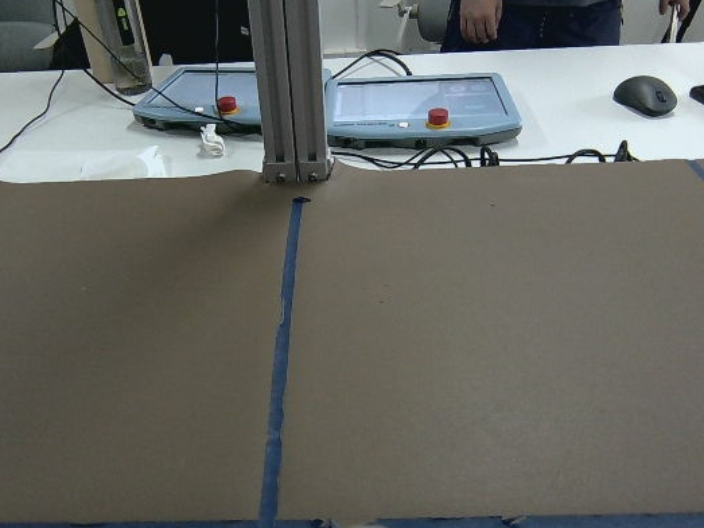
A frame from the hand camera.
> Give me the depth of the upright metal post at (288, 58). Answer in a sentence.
The upright metal post at (288, 58) appears at a camera distance of 555 mm.
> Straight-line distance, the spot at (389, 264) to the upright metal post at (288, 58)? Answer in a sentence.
Measured point to point, the spot at (389, 264) and the upright metal post at (288, 58) are 207 mm apart.
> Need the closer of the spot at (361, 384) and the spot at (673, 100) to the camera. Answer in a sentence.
Of the spot at (361, 384) and the spot at (673, 100), the one in front from the camera's view is the spot at (361, 384).
